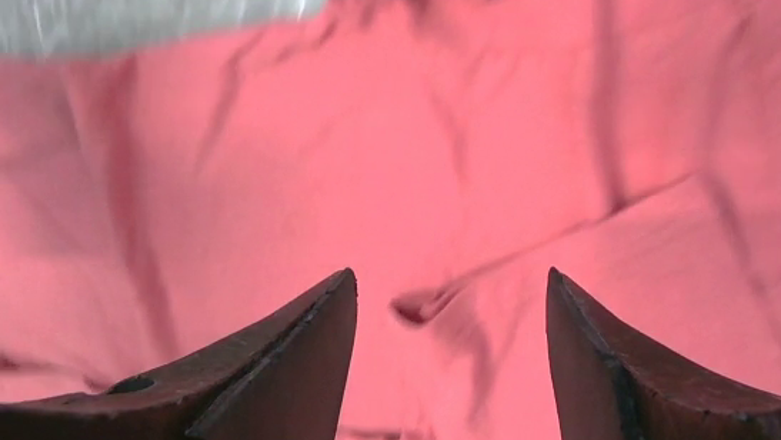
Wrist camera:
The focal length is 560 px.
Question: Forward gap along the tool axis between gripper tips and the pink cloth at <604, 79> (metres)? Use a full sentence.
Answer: For the fingertips to be even with the pink cloth at <604, 79>, the arm must advance 0.122 metres.

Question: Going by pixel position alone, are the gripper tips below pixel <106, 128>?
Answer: Yes.

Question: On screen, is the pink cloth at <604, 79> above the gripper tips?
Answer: Yes.

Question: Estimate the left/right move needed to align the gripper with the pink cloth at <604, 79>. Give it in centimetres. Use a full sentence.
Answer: The lateral move that lines the hand up with the pink cloth at <604, 79> is 6.4 centimetres to the right.

